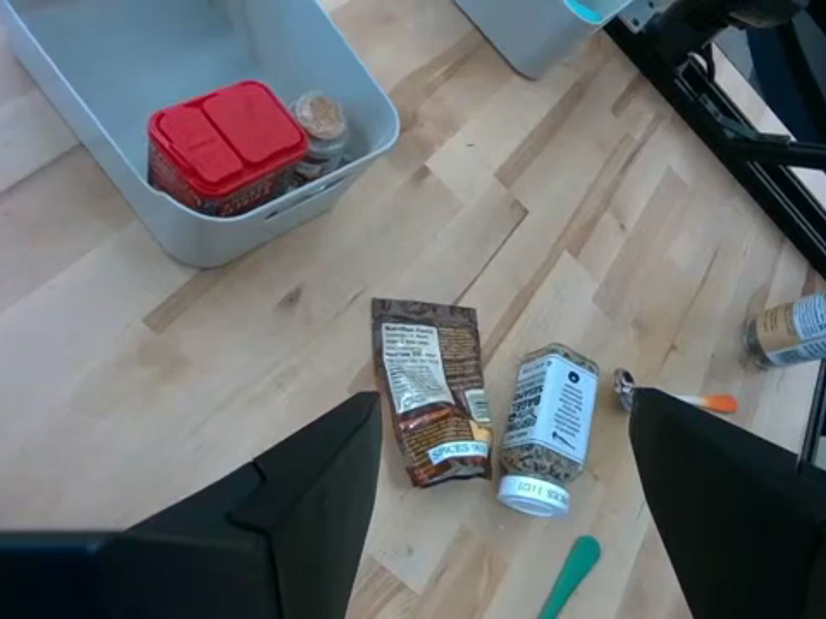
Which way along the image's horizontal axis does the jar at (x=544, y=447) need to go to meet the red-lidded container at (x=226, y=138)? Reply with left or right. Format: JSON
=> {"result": "left"}
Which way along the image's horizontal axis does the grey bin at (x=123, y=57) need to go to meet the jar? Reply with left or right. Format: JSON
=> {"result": "right"}
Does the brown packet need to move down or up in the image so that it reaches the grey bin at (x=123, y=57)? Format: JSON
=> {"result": "up"}
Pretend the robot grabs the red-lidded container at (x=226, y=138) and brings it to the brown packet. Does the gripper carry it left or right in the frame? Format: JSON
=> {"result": "right"}
